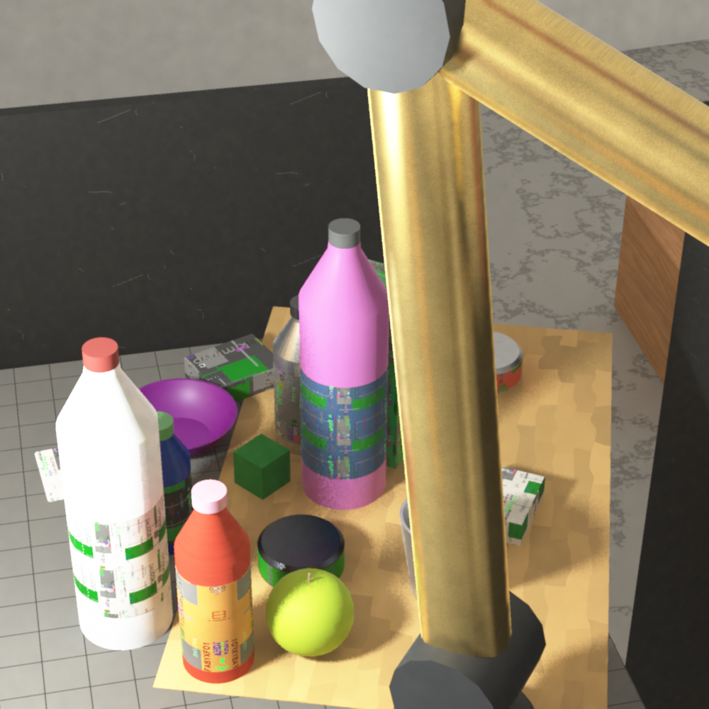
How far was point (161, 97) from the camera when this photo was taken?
200.3 cm

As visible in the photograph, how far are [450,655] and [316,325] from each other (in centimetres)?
38.7

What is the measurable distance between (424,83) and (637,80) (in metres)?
0.133

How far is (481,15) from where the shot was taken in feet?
3.451

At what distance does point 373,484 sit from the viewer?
1.719 m

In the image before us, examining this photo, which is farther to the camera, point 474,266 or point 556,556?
point 556,556

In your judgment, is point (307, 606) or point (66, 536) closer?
point (307, 606)

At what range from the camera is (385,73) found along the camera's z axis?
1075 millimetres

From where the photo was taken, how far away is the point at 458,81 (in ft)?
3.540

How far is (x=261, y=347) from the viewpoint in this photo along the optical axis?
1912mm

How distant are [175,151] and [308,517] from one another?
0.582 meters

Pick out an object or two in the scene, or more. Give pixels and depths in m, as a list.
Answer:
- cube (261, 466): 1.712 m

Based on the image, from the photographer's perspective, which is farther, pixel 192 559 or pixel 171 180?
pixel 171 180

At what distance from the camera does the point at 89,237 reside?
6.816 ft

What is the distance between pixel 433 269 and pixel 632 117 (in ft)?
0.630

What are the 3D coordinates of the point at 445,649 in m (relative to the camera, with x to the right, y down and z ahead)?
(0.073, 0.237, 1.352)

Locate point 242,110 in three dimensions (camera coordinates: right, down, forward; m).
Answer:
(-0.135, -0.295, 2.025)

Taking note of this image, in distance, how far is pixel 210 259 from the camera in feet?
6.999
